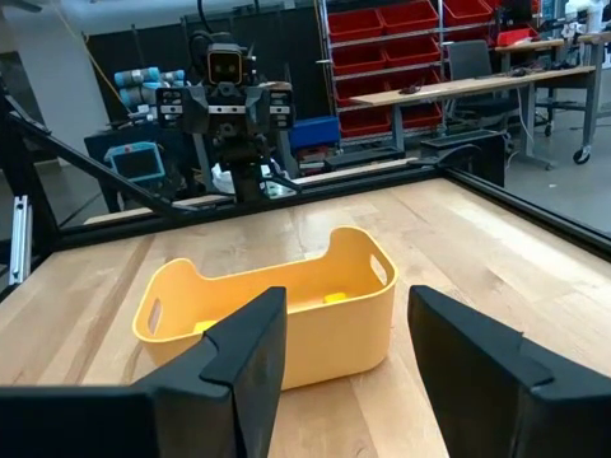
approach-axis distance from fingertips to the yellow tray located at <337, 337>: 6 in
